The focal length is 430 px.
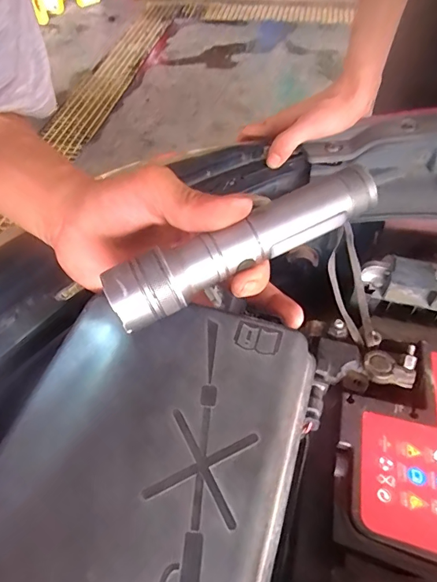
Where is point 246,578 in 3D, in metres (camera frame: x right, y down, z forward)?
(0.011, 0.116, 0.175)

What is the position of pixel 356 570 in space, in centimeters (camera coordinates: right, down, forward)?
(7.0, 14.2, 22.0)

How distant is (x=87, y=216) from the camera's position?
0.833ft

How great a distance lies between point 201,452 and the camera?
19.9 cm

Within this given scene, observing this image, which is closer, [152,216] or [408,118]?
[152,216]

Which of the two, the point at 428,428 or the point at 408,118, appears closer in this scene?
the point at 428,428

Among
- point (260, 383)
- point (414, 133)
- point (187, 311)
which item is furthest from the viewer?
point (414, 133)

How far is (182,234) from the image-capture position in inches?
10.84

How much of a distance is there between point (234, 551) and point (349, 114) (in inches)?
16.13

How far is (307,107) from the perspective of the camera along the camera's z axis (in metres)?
0.440

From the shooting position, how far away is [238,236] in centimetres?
22.9

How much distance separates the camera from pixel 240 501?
0.187 metres

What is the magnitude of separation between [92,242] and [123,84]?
8.088ft

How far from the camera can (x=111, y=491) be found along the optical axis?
0.625ft

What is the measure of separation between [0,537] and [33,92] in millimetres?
312

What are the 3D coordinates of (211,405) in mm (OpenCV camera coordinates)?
(-3, 56, 212)

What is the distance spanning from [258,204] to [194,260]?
0.150 ft

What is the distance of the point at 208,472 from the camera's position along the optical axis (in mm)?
194

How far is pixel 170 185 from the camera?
235 millimetres

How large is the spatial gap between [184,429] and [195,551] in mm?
50

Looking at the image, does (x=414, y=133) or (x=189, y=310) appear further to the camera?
(x=414, y=133)

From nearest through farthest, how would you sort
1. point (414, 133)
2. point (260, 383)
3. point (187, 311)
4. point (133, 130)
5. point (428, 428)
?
point (260, 383), point (187, 311), point (428, 428), point (414, 133), point (133, 130)

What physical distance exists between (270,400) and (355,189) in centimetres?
12.1
